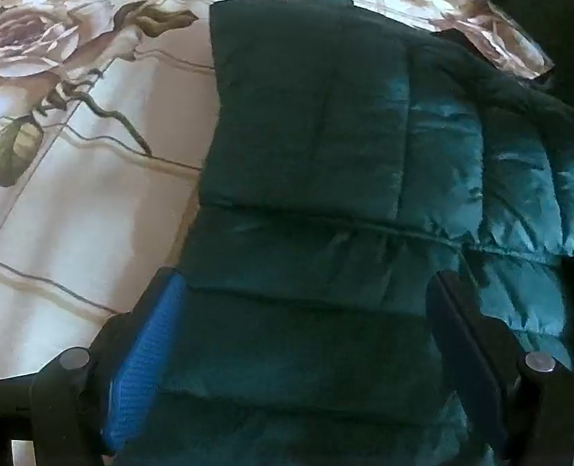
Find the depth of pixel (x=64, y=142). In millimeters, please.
230

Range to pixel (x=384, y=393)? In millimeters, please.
156

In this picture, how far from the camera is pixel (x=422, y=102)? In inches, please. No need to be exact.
9

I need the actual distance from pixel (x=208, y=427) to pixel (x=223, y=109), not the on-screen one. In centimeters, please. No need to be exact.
15

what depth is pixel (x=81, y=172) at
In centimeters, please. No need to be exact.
22

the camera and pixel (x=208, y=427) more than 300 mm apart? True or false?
False.

